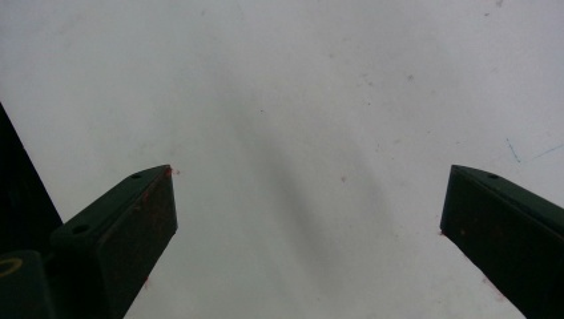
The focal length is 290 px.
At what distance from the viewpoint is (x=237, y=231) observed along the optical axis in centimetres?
17.6

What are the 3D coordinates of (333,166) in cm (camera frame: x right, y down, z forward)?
(3.0, 0.4, 16.6)

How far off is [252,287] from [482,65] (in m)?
0.181

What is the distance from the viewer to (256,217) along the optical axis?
174mm

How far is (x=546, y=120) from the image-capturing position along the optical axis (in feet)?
0.494

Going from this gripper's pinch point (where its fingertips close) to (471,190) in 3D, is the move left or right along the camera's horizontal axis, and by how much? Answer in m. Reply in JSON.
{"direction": "right", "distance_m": 0.044}

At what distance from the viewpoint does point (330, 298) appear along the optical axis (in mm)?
171

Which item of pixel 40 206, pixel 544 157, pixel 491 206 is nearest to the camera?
pixel 491 206

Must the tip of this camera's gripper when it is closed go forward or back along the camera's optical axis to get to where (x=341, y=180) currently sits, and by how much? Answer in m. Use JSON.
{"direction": "forward", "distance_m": 0.053}

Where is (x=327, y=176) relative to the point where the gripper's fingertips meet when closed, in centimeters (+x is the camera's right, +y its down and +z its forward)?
(1.8, 0.3, 5.4)

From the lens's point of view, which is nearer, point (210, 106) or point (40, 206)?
point (210, 106)

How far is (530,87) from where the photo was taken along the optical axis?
0.151 m

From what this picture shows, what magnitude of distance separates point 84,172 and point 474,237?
213mm

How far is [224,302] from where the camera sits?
0.181 m

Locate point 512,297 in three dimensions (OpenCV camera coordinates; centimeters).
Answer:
(5.6, 3.3, 6.9)

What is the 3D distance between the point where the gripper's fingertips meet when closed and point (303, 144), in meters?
0.057

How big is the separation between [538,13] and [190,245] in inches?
9.07

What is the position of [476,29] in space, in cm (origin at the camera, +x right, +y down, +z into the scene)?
(10.3, -6.9, 15.2)

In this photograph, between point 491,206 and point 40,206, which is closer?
point 491,206

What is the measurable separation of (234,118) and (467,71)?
13.1cm

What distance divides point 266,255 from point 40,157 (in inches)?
6.49

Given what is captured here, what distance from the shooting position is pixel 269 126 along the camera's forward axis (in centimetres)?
16.9

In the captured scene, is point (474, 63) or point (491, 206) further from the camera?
point (474, 63)

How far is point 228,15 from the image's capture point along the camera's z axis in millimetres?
168

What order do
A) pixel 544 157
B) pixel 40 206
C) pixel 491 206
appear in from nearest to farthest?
1. pixel 491 206
2. pixel 544 157
3. pixel 40 206

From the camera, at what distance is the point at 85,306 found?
61 millimetres

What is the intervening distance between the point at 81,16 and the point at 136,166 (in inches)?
3.98
